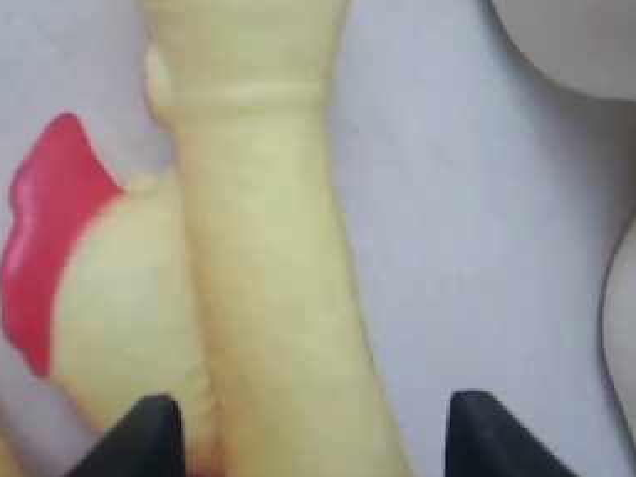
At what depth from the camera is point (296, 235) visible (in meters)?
0.128

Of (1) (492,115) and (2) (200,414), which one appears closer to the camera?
(2) (200,414)

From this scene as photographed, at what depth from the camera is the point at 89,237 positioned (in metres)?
0.144

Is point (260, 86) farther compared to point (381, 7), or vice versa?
point (381, 7)

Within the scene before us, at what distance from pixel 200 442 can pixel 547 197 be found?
5.10 inches

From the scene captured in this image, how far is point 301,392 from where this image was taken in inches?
5.03

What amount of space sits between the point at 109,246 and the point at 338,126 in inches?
2.71

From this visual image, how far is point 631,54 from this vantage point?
7.05 inches

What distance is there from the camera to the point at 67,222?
0.143 meters

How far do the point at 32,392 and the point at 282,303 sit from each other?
66 millimetres

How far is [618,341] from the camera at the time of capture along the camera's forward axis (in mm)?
238

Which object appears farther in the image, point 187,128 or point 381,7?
point 381,7

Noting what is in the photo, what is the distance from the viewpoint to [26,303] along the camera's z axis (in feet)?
0.460

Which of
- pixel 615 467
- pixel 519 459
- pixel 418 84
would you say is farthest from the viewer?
pixel 615 467

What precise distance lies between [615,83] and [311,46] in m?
0.098

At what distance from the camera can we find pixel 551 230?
23.2 centimetres

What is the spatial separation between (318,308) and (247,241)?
1.5 centimetres

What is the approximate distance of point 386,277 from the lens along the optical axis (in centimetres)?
20.6

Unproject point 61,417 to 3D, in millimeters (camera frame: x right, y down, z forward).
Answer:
(-52, 36, 168)

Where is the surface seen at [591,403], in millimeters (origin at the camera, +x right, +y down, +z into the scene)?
(84, 50, 254)

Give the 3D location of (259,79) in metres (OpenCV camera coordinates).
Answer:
(-0.009, -0.024, 0.124)

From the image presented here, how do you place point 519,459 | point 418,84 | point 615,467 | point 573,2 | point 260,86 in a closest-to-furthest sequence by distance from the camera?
point 519,459
point 260,86
point 573,2
point 418,84
point 615,467

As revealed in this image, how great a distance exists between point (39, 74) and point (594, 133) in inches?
6.00
